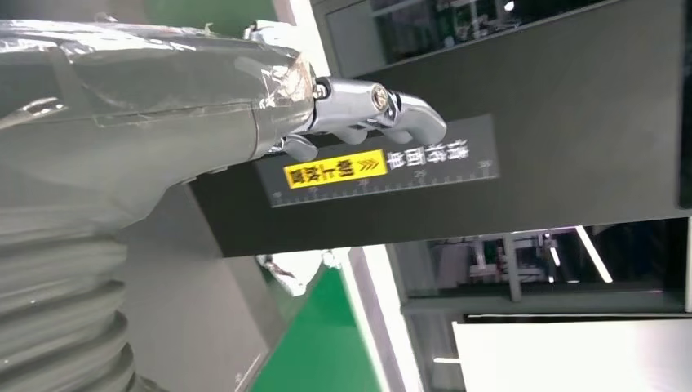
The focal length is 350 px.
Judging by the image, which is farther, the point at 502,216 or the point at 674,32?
the point at 502,216

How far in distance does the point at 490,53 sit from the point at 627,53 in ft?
0.251

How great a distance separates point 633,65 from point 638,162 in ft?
0.208

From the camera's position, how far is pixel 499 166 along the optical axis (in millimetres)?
258

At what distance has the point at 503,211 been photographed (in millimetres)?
272

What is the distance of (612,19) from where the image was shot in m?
0.202

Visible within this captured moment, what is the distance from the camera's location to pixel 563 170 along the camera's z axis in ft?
0.805

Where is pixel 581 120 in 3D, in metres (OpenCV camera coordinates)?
(0.154, -0.048, 0.229)

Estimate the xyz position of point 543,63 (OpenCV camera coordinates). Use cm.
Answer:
(12.6, -8.3, 22.2)

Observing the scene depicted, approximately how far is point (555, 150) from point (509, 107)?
0.044m

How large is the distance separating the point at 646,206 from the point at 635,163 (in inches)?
1.31

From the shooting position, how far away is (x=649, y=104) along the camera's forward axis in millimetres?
213

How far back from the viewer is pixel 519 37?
0.725 ft

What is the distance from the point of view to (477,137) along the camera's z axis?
0.255 metres

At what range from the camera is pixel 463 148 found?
261 millimetres

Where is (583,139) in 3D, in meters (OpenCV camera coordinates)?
(0.158, -0.036, 0.233)

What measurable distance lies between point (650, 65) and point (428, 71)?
0.130 m

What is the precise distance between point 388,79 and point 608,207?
0.594 feet

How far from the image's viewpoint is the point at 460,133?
10.12 inches
